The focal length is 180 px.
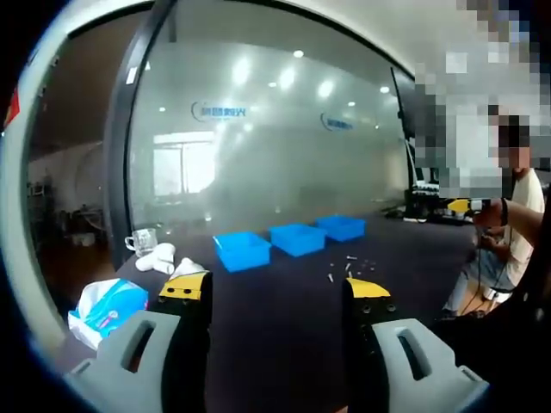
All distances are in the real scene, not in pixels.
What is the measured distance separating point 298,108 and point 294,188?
40.4cm

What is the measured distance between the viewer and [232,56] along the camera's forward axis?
66.9cm

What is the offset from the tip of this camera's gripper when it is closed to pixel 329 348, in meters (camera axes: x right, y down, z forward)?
(0.060, 0.125, 0.031)

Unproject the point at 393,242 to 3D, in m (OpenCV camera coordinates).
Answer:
(0.347, 0.130, 0.477)

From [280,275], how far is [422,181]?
2.917 ft

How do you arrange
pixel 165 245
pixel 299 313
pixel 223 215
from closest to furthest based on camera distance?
1. pixel 299 313
2. pixel 165 245
3. pixel 223 215

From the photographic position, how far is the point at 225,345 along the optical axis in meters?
0.17

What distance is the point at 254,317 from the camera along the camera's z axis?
0.750 ft

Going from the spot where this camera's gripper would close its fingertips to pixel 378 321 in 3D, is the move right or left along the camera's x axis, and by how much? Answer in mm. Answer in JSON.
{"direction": "right", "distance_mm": 46}

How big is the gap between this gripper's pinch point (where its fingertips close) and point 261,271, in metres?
0.29

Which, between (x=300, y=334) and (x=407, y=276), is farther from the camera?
(x=407, y=276)

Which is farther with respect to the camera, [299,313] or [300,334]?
[299,313]

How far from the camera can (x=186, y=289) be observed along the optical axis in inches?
3.20

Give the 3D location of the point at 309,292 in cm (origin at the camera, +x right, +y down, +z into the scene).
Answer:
(5.1, 16.4, 29.3)

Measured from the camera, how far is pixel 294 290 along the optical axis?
304 millimetres

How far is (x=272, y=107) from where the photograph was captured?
77.4 centimetres

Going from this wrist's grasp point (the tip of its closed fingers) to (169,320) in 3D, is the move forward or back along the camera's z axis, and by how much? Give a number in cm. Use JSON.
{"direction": "back", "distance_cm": 6.9}

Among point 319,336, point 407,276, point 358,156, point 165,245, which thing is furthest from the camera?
point 358,156

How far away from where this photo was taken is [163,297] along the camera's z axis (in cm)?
7.0

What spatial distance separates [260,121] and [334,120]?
0.44m

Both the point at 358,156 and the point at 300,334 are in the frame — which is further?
the point at 358,156

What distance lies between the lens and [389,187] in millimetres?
1168

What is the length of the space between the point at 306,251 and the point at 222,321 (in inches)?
12.20

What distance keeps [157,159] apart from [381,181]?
130.3cm

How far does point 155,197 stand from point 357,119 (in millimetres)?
1177

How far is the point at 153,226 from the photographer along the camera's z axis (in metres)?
0.60

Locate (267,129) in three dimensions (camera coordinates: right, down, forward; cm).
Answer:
(-5.9, -31.4, 77.2)
